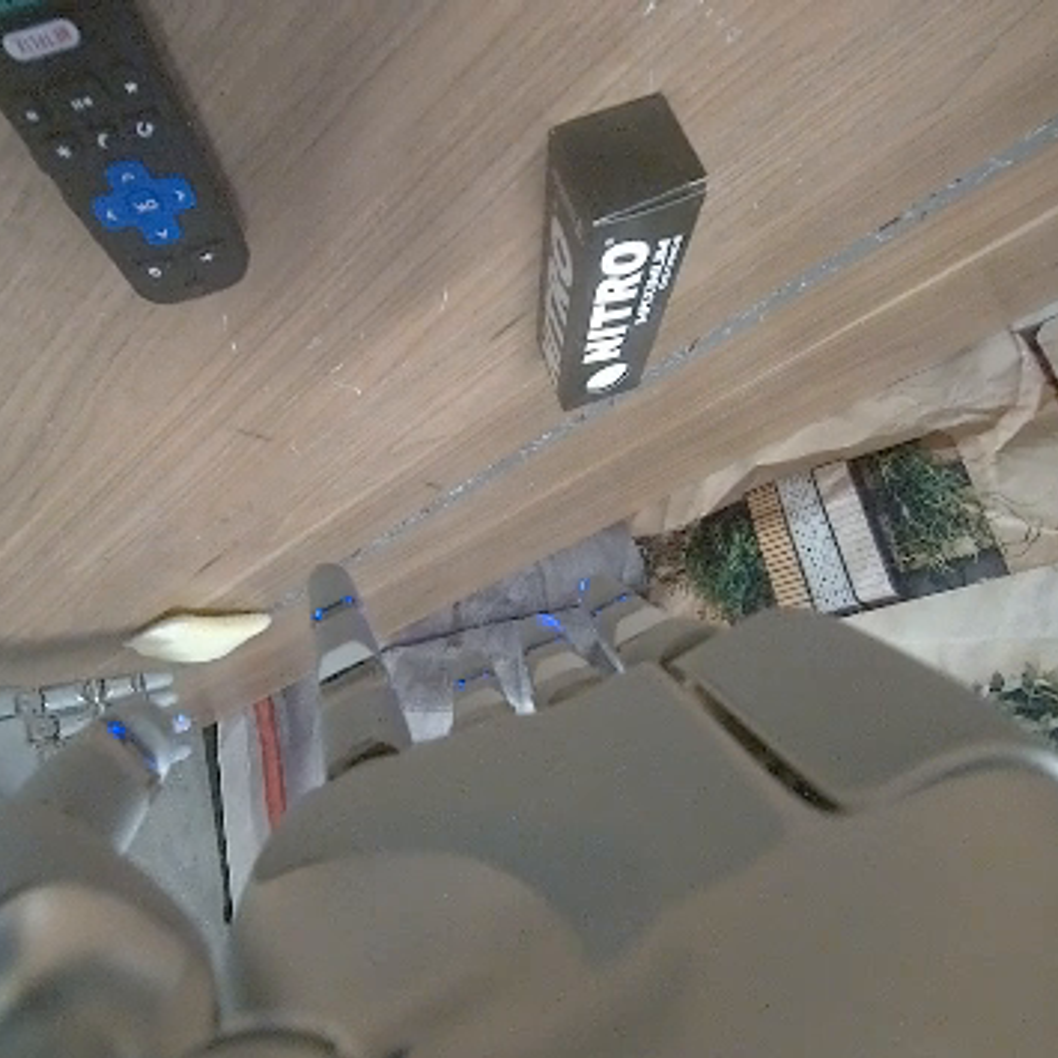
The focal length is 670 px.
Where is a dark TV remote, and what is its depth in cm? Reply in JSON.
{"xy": [64, 55], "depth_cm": 15.5}
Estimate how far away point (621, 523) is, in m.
0.707
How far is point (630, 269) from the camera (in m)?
0.251
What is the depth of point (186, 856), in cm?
104.1
